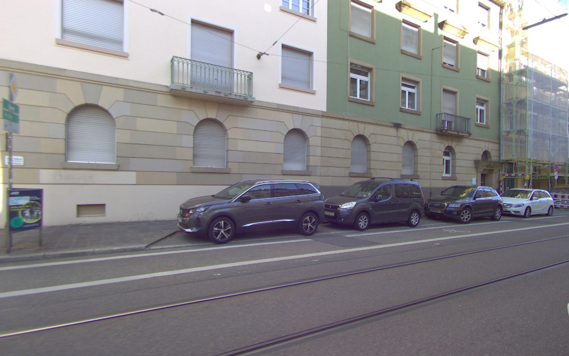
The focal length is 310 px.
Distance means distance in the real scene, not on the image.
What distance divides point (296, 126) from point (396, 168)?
6.84 m

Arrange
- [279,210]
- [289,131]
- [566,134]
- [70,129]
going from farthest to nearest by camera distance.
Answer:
[566,134]
[289,131]
[70,129]
[279,210]

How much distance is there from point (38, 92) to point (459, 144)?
72.6ft

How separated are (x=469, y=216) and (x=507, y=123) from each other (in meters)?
11.1

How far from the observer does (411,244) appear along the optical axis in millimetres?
7621

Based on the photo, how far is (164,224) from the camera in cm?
952

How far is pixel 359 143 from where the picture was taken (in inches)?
642

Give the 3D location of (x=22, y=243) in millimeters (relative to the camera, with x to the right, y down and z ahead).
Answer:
(-5862, 1405, 6856)

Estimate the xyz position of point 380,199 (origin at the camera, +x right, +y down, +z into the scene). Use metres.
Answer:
(3.51, 0.75, 11.10)

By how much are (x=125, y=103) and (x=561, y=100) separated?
31.1 meters

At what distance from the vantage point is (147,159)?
1078 cm

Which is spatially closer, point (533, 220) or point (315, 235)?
point (315, 235)

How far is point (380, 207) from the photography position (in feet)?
36.5

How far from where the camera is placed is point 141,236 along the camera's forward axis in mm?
7845

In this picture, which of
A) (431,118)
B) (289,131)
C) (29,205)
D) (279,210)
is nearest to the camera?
(29,205)

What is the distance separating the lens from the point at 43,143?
9.34 metres

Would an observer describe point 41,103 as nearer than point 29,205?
No

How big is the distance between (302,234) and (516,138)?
2096cm

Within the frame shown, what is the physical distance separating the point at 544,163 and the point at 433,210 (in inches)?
629

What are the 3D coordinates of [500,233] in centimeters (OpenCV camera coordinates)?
(676, 167, 946)

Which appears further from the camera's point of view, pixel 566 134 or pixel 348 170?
pixel 566 134

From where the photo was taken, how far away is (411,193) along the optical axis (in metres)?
12.2

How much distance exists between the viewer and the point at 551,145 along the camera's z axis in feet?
77.0
